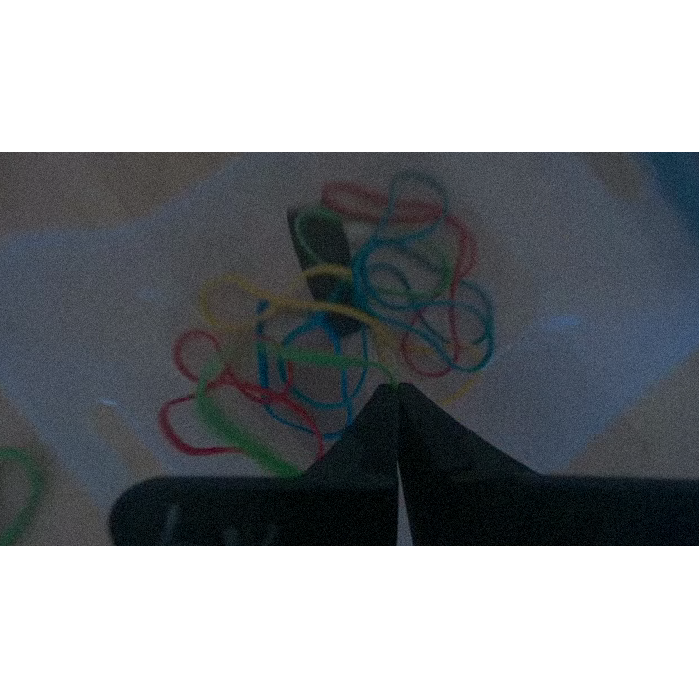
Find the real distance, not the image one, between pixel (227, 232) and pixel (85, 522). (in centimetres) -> around 14.7 cm
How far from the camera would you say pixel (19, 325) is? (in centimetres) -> around 16.5 cm
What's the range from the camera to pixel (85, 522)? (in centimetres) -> around 16.4 cm
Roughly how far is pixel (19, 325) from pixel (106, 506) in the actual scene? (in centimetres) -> around 9.1 cm
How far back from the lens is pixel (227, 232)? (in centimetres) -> around 17.7 cm
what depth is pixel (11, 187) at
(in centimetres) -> around 16.7 cm
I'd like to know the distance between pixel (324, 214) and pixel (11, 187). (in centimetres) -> around 14.6 cm
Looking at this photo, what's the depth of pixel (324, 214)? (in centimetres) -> around 15.9 cm
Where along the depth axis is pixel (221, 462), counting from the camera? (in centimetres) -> around 17.2 cm
